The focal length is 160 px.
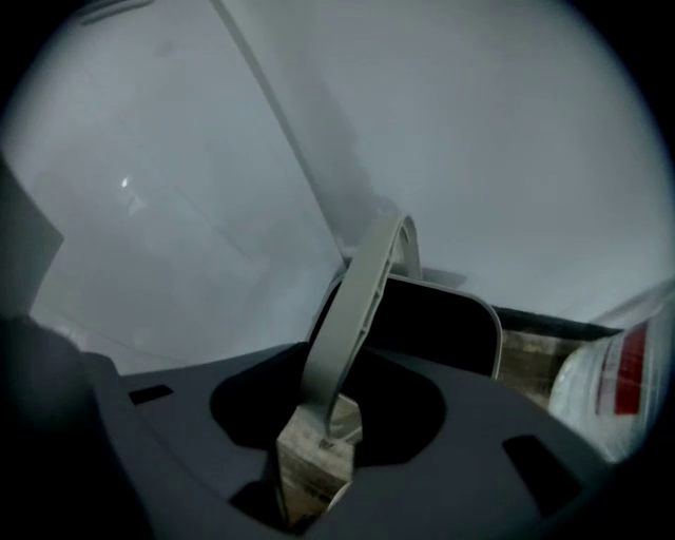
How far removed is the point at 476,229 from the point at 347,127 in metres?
0.155

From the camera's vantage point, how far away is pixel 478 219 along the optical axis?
119mm

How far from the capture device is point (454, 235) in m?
0.150

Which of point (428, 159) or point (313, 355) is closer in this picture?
point (313, 355)

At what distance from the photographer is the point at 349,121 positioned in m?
0.100

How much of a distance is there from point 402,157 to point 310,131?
84mm

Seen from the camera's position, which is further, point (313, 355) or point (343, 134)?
point (343, 134)

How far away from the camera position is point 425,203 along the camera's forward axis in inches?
5.33

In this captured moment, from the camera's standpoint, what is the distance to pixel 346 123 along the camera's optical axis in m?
0.102

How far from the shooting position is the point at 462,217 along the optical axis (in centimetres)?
12.8

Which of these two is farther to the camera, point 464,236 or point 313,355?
point 464,236

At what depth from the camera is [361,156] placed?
124 millimetres

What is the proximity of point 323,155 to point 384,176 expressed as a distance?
0.062 meters

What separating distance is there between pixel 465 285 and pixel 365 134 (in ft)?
0.818

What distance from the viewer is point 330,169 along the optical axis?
0.145m

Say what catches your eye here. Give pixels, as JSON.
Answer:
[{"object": "grey handle", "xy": [353, 306]}]

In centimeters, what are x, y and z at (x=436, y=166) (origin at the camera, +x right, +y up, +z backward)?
(8.1, 8.3, -10.3)

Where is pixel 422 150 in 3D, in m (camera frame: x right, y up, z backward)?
(0.067, 0.092, -0.097)
